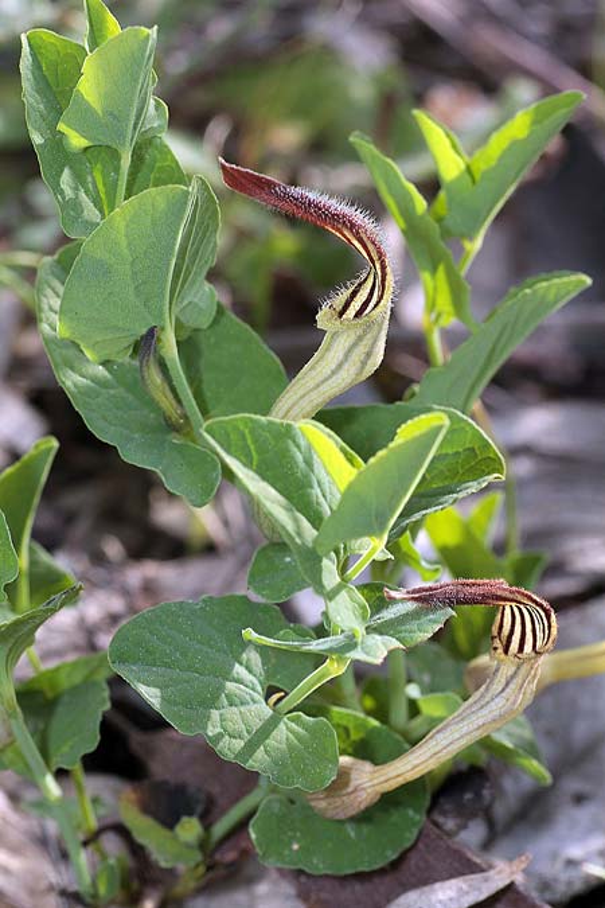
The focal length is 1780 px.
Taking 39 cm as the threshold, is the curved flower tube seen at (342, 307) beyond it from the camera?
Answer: No
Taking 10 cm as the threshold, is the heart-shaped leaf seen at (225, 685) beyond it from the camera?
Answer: Yes
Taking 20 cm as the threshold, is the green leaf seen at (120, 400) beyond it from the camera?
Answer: Yes
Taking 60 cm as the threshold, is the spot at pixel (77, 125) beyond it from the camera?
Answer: No
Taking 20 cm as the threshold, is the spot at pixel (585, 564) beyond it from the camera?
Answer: Yes
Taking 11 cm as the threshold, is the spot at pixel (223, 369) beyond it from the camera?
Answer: Yes
